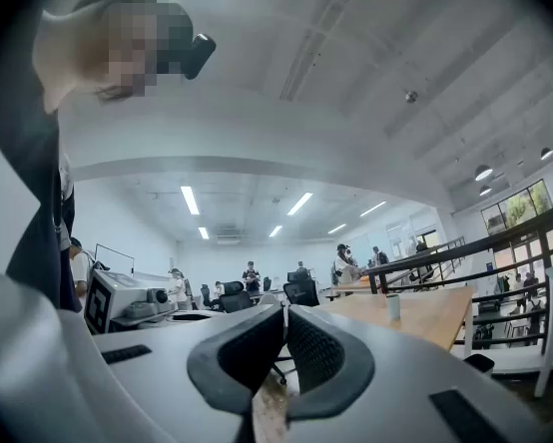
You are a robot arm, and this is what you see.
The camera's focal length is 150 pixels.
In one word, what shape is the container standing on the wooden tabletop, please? Cylindrical
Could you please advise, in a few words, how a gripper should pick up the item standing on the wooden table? Grip its sides gently, keeping it upright.
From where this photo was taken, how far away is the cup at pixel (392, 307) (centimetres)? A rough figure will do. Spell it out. Sixty centimetres
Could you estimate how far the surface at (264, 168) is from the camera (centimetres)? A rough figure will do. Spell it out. One hundred fifty-five centimetres
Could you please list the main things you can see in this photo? There are black gripper fingers, a wooden table with a can-like container, office chairs, several people, railings and ceiling lights in a large white room.
